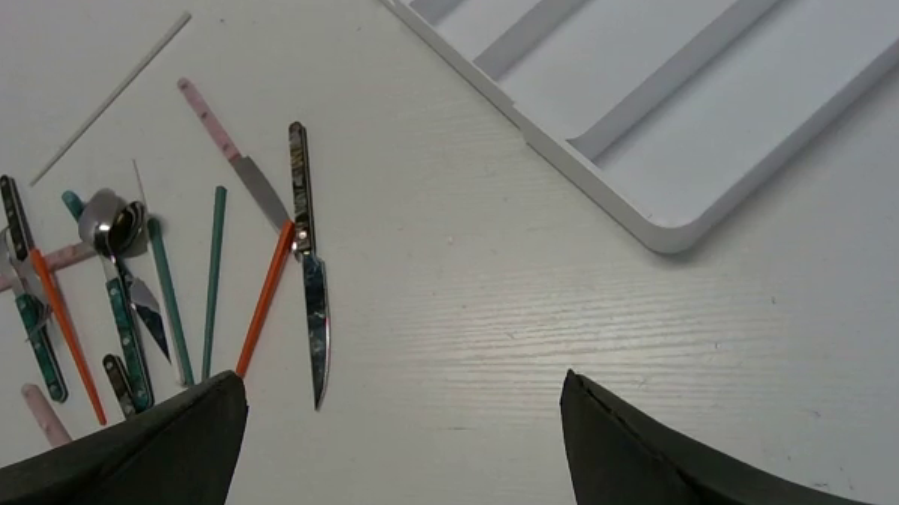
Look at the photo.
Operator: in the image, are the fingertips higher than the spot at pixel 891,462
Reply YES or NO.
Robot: YES
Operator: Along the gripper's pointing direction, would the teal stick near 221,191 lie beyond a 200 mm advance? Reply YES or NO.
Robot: YES
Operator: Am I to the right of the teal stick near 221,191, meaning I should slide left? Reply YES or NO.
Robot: YES
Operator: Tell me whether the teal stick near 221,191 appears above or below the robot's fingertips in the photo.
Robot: above
